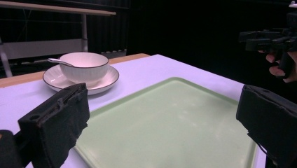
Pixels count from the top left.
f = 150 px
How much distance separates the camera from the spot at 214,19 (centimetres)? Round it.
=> 106
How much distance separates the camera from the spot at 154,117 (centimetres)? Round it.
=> 32
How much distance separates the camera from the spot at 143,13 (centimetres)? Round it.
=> 156
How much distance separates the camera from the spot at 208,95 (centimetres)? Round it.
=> 44
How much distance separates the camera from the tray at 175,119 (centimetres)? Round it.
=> 33
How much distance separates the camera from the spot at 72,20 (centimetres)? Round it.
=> 191
